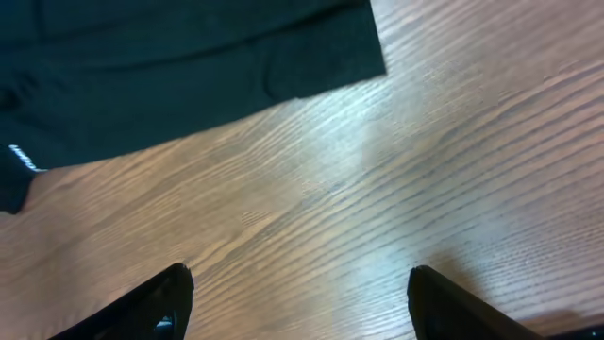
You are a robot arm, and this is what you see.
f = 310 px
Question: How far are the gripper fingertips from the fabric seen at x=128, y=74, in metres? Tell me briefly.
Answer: Right now, the fabric seen at x=128, y=74 is 0.334 m from the gripper tips.

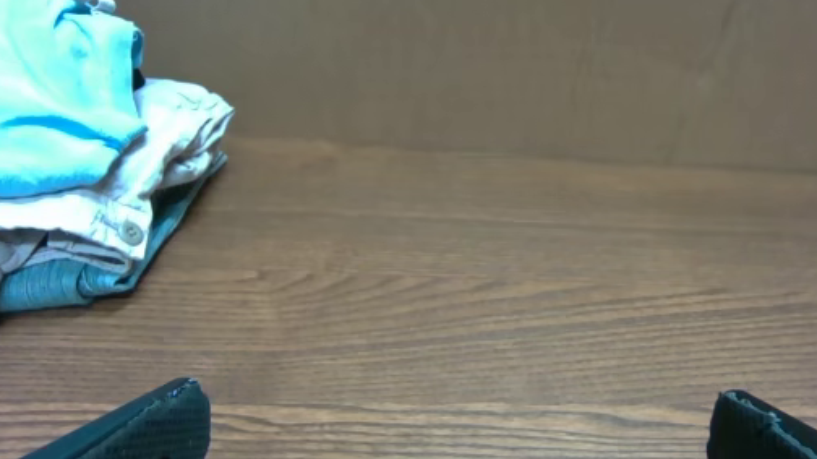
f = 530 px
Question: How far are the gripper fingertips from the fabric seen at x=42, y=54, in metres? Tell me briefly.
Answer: Right now, the fabric seen at x=42, y=54 is 0.372 m from the gripper tips.

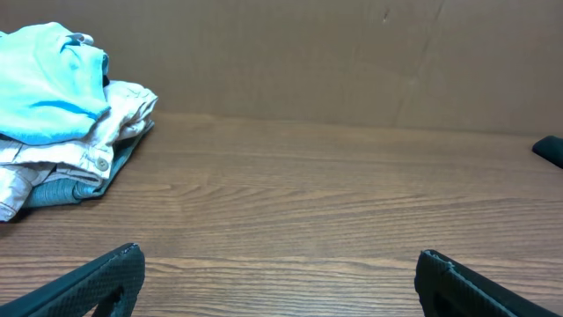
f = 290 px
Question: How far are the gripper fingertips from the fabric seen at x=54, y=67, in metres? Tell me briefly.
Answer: Right now, the fabric seen at x=54, y=67 is 0.372 m from the gripper tips.

